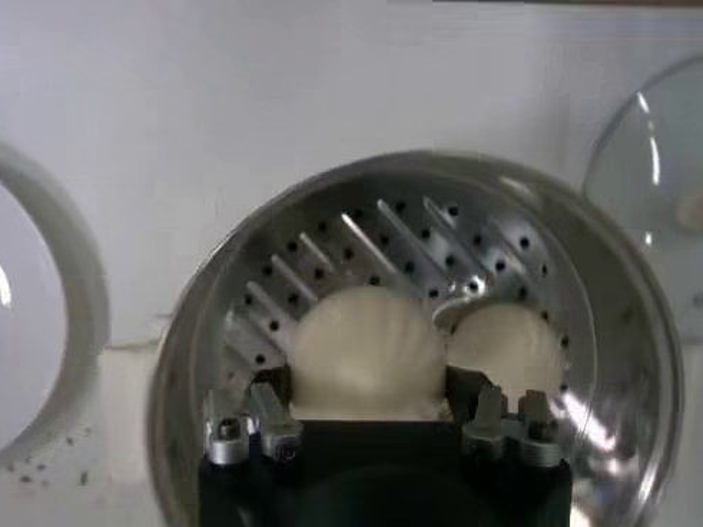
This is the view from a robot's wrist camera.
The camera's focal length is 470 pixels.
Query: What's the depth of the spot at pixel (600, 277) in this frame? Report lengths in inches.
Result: 12
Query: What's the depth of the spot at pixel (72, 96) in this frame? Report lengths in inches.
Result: 16
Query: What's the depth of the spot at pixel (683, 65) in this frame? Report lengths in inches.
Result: 18
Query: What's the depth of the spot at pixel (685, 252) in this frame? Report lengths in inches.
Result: 19
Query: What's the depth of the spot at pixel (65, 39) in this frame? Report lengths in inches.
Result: 16
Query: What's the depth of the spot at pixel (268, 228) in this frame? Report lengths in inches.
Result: 12
